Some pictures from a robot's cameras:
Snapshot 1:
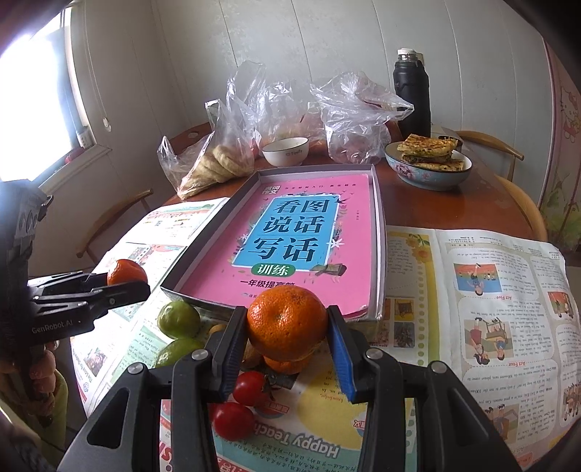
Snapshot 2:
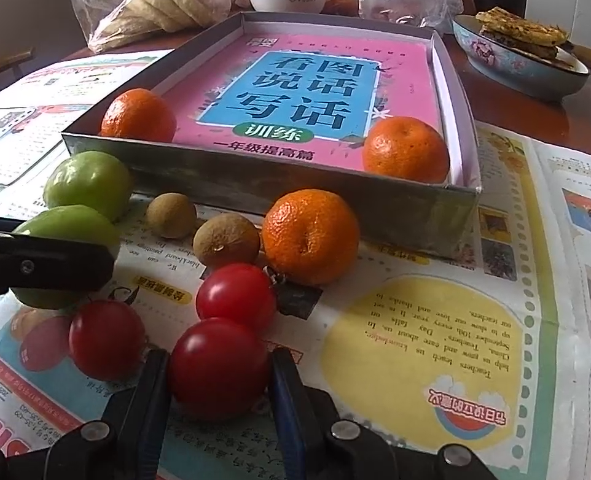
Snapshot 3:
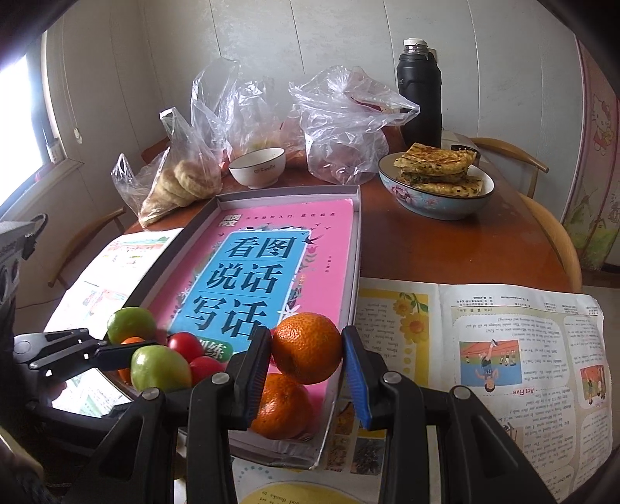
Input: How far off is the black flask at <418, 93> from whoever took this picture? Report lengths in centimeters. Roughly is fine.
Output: About 35 cm.
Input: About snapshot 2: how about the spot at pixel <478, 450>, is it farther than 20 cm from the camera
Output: no
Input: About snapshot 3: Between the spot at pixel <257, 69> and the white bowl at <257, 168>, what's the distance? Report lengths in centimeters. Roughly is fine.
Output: Straight line: 87 cm.
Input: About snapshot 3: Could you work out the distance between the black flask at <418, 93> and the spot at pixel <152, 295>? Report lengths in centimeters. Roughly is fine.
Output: They're about 59 cm apart.
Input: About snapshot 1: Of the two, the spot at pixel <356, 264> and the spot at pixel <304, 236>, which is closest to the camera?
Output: Pretty sure it's the spot at pixel <356, 264>.
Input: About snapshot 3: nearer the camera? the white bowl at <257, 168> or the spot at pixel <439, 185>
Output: The spot at pixel <439, 185>, I think.
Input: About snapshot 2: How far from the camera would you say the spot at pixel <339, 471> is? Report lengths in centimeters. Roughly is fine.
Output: Roughly 7 cm.
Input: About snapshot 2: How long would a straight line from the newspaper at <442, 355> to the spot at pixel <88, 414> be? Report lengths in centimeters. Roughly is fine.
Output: Looks like 14 cm.
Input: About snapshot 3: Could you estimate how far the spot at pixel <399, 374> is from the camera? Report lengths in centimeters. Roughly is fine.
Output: 8 cm.
